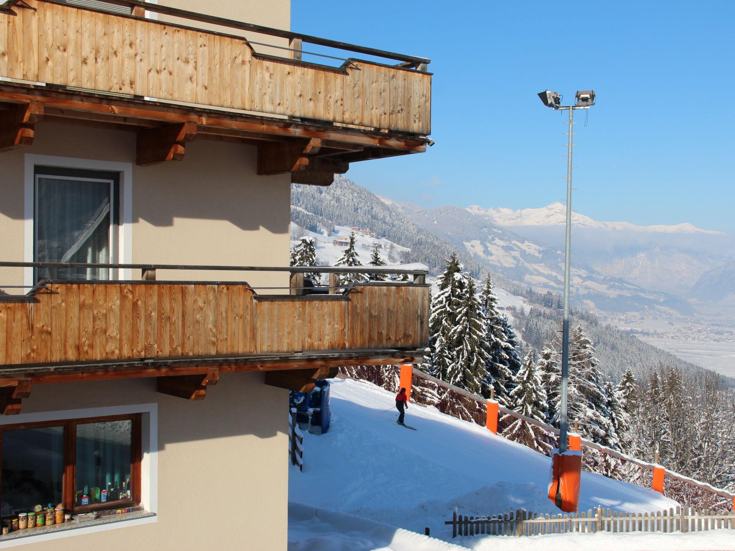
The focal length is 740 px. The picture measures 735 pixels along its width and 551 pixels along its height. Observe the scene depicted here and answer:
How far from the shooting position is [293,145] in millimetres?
9977

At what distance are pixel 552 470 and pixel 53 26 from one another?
1757 cm

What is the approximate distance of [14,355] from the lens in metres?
7.58

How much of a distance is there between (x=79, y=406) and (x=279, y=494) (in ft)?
10.5

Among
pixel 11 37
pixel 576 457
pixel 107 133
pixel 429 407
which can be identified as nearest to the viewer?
pixel 11 37

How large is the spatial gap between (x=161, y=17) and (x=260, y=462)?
247 inches

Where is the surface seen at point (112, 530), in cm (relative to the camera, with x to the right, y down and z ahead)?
(-321, 321, 927)

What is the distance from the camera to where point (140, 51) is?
848 cm

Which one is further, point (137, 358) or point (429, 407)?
point (429, 407)

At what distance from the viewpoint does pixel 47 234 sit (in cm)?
892

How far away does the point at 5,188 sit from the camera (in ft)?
27.9

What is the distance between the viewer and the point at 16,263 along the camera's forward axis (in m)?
7.56

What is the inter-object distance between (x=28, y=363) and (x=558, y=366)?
52.6m

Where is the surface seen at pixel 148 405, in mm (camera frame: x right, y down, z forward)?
(-2884, 1717, 9695)

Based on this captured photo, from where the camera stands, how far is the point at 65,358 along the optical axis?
7.86m

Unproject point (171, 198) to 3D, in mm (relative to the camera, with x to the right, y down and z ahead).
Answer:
(-2617, -1030, 9812)

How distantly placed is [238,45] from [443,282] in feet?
154

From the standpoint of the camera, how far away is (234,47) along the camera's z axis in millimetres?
9164

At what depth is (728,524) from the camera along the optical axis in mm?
21312

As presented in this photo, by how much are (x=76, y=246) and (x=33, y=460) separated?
8.81ft

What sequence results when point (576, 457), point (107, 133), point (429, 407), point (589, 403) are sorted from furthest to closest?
1. point (589, 403)
2. point (429, 407)
3. point (576, 457)
4. point (107, 133)

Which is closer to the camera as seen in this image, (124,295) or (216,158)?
(124,295)

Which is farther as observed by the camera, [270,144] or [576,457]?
[576,457]
